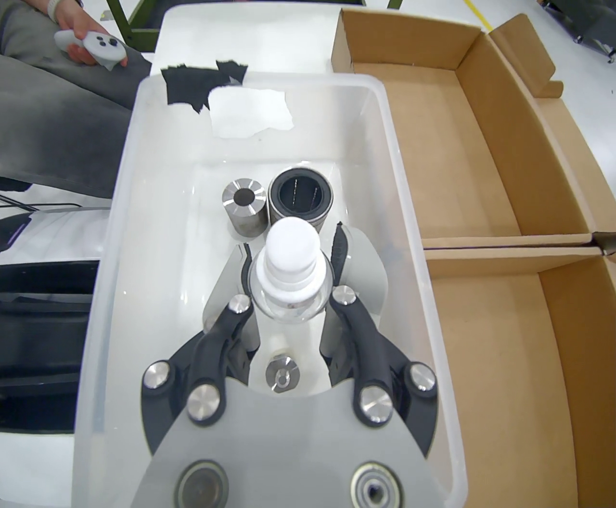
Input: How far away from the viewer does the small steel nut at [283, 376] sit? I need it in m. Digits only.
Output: 0.159
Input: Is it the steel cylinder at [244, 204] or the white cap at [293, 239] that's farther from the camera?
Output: steel cylinder
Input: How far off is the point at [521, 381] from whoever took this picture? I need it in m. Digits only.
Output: 0.210
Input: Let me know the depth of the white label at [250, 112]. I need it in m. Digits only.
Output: 0.211
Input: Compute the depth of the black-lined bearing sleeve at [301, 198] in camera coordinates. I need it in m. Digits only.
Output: 0.204
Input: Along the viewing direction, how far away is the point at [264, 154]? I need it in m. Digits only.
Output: 0.262
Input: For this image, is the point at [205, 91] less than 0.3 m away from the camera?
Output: Yes.
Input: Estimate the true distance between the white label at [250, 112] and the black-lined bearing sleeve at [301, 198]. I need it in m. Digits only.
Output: 0.094
